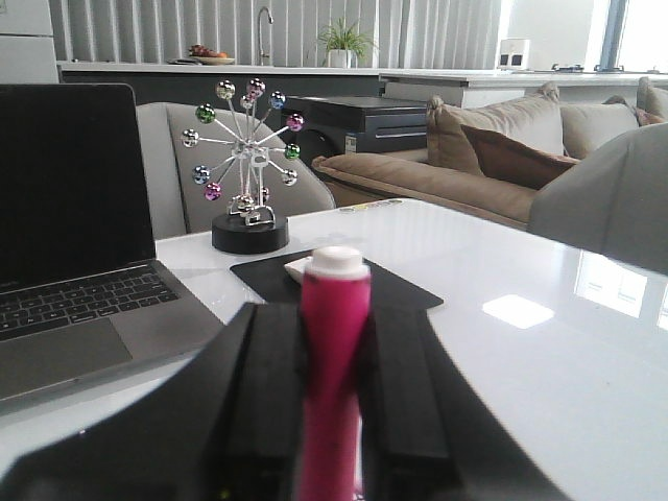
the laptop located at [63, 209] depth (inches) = 21.5
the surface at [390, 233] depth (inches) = 30.0
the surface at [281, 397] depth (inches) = 3.3
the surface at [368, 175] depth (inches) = 62.0
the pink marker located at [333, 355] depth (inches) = 4.3
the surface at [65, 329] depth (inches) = 17.7
